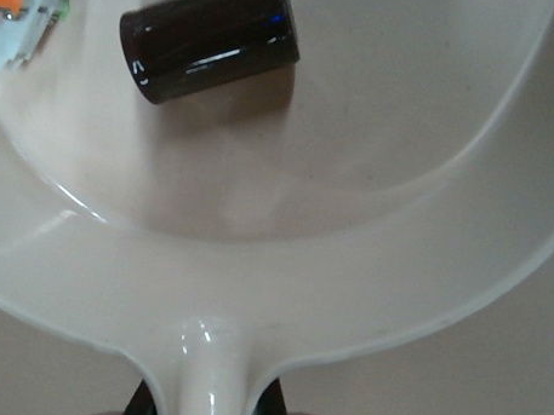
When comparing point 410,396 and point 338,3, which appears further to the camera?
point 410,396

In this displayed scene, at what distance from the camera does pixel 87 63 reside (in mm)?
159

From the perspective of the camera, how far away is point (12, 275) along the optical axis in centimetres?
13.2

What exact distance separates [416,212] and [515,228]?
0.032m

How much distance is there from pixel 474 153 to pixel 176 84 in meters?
0.101

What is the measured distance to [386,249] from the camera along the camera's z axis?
16.5 centimetres

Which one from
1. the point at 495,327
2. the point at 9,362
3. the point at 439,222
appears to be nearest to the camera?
the point at 439,222

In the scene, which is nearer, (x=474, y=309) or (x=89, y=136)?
(x=474, y=309)

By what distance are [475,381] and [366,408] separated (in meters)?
0.091

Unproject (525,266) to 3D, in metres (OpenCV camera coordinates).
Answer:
(0.070, 0.017, 0.137)

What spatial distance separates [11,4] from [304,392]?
321 millimetres

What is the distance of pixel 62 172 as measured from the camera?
165 millimetres

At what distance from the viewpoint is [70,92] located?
6.32 inches

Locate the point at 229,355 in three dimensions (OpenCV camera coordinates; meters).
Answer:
(-0.014, 0.045, 0.139)

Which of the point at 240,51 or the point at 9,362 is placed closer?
the point at 240,51

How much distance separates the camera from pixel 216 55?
0.481 ft

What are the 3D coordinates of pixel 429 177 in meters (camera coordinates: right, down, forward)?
(0.052, -0.010, 0.167)

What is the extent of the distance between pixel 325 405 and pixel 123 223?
0.875 feet

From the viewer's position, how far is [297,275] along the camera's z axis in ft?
0.535

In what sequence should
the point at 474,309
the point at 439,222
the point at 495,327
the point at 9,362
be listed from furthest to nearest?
the point at 495,327
the point at 9,362
the point at 439,222
the point at 474,309

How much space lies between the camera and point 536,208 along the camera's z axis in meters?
0.146

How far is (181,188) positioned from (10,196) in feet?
0.189

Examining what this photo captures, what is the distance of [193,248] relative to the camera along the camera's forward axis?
6.75 inches
